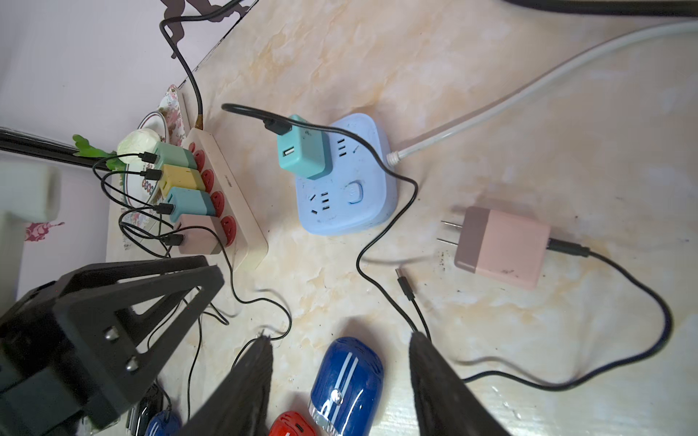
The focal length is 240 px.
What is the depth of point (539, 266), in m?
0.146
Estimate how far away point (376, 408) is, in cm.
19.8
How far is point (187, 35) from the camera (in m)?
0.469
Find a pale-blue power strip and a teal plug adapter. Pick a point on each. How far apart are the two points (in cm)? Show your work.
Pale-blue power strip: pixel (347, 202), depth ≈ 21.6 cm
Teal plug adapter: pixel (301, 144), depth ≈ 19.8 cm
Difference across the image ≈ 5.7 cm
Depth difference = 21.6 − 19.8 = 1.8 cm
Total distance = √(difference across the image² + depth difference²) = √(5.7² + 1.8²) = 6.0 cm
